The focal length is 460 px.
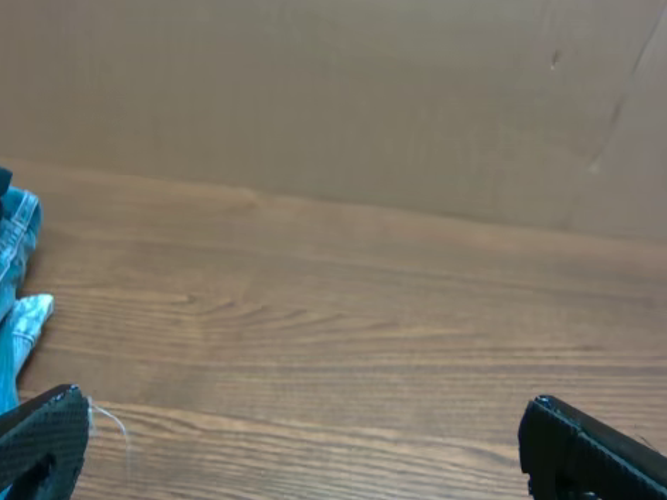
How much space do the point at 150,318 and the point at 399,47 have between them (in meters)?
0.410

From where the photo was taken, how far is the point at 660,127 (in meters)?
0.600

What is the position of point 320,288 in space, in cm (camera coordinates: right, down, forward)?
(-1.4, 3.7, 43.9)

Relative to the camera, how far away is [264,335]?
1.204 feet

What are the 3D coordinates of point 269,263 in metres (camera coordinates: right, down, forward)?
(-0.066, 0.014, 0.462)

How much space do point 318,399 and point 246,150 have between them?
1.224 feet

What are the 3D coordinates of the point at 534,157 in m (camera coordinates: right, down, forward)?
(0.262, -0.121, 0.612)

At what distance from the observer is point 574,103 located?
58.2cm

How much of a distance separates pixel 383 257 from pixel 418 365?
0.545 feet

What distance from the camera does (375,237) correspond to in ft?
1.806

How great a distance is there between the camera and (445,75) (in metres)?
0.559

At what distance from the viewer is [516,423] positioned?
333mm

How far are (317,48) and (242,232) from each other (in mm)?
233

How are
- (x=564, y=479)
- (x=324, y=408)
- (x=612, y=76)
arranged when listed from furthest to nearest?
(x=612, y=76) → (x=324, y=408) → (x=564, y=479)

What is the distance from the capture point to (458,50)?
0.546 meters

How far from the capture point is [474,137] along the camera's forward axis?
0.596m

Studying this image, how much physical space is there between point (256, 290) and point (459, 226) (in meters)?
0.318

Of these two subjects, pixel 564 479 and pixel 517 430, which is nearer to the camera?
pixel 564 479

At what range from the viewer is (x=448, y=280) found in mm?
492

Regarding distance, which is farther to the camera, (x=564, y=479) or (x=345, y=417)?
(x=345, y=417)

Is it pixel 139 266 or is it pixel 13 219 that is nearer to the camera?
pixel 13 219

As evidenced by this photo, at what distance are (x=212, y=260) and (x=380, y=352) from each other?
0.189 meters

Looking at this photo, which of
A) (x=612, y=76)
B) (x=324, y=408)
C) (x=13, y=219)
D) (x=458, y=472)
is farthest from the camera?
(x=612, y=76)
